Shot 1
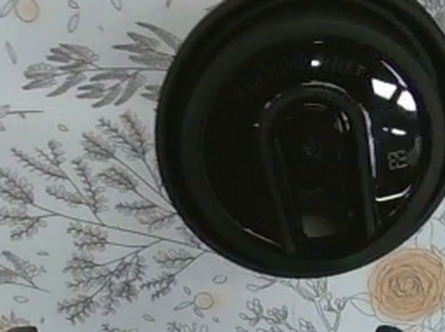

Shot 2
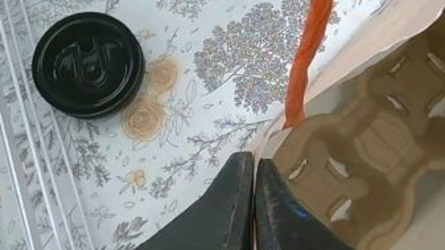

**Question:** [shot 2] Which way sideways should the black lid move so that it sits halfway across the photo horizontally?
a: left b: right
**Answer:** b: right

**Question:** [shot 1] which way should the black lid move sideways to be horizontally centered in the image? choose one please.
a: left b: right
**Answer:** a: left

